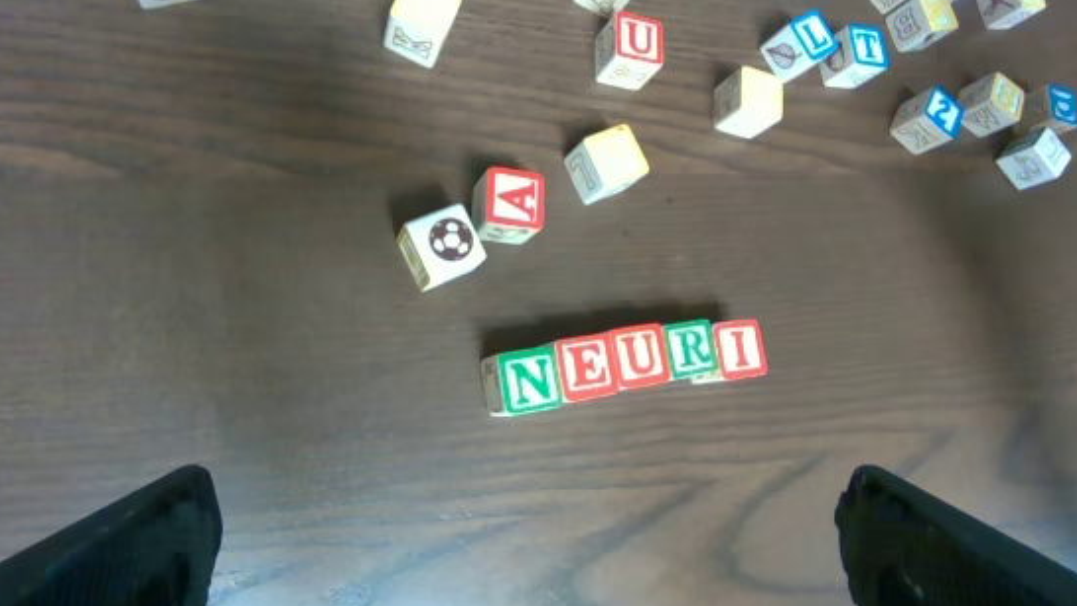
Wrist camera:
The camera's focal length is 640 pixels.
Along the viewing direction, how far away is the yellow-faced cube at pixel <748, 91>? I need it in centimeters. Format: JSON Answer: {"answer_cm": 38.5}
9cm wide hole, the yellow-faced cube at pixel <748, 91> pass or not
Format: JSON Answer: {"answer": true}
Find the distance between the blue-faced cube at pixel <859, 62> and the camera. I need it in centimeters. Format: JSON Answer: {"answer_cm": 42.4}
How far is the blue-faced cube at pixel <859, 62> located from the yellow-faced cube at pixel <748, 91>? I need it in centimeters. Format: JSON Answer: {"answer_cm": 10.2}
